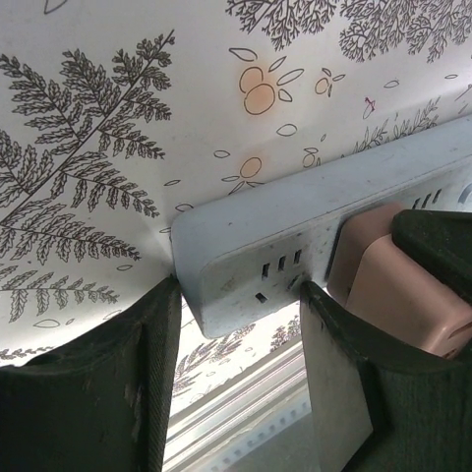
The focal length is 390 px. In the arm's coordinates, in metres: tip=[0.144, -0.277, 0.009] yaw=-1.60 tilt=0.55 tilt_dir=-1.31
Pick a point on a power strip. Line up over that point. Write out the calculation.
Power strip: pixel (257, 236)
Where the gripper would land: (237, 285)
Offset right in the picture ~ 0.000 m
Offset up in the picture ~ 0.034 m
Picture right, in the arm's axes = (cos(yaw), sin(yaw)) = (cos(-1.60), sin(-1.60)) = (-0.029, -1.000)
Picture up, in the arm's axes = (-sin(yaw), cos(yaw)) = (1.000, -0.029)
Move = offset right * picture right + offset up * picture up = 0.000 * (-0.029, -1.000) + 0.034 * (1.000, -0.029) = (0.034, -0.001) m
Target = tip + move = (0.144, -0.277) + (0.034, -0.001) = (0.178, -0.278) m
Distance to move = sqrt(0.034**2 + (-0.001)**2) = 0.034 m
Lined up already (within 0.02 m)? 0.034 >= 0.02, so no
